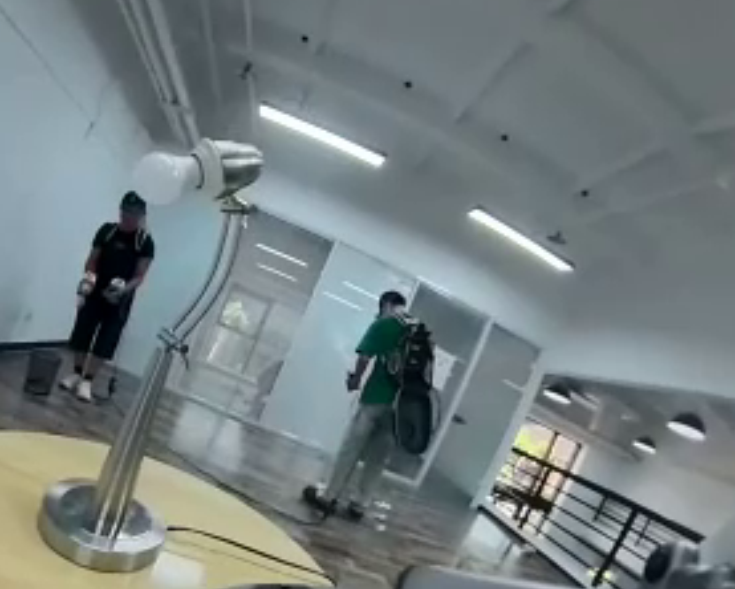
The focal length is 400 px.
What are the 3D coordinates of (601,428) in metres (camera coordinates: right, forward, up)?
(3.888, 6.106, -1.993)

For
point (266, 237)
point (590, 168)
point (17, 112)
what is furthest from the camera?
point (266, 237)

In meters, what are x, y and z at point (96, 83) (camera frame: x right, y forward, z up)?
(-2.162, 2.865, 1.933)

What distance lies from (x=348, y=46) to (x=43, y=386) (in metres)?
3.975

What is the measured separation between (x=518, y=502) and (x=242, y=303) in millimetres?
4471

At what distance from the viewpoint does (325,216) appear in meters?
4.909

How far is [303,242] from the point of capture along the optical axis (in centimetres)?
484.7

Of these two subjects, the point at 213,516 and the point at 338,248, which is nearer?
the point at 213,516

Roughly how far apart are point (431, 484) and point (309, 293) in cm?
290.8

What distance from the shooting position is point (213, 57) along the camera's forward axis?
3.731 m

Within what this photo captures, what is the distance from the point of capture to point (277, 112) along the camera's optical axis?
11.689ft

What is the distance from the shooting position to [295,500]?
2635 mm

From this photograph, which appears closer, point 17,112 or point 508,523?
point 17,112

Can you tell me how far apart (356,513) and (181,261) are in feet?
11.035

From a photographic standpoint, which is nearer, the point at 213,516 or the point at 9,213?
the point at 213,516

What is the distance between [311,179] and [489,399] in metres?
3.586

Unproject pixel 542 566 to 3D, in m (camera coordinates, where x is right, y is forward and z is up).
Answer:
(1.953, 3.512, -2.669)

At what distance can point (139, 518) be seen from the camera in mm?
373

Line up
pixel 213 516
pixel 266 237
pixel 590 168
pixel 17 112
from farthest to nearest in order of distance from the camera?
pixel 266 237 > pixel 590 168 > pixel 17 112 > pixel 213 516

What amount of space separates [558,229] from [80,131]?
5244mm

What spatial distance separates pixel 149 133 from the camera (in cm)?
423.0

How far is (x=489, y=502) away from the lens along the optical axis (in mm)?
5007

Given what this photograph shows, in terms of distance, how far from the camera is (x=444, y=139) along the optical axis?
4173 millimetres
